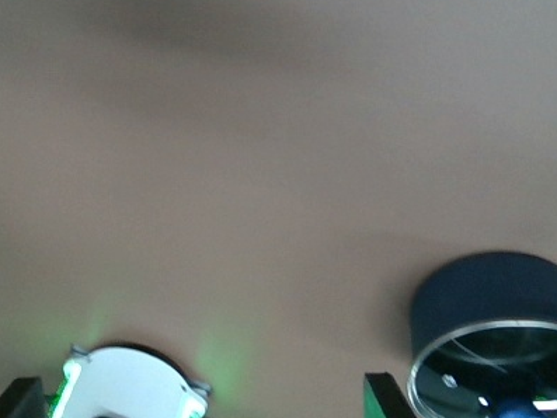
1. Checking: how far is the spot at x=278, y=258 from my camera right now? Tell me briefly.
The spot at x=278, y=258 sits 54 cm from the camera.
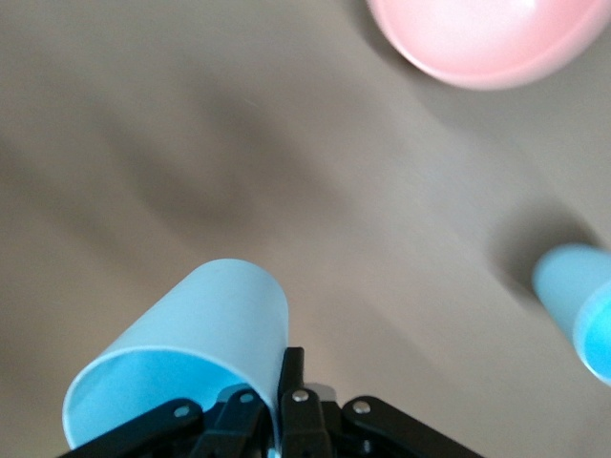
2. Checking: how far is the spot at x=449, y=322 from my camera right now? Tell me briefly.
The spot at x=449, y=322 sits 31 cm from the camera.
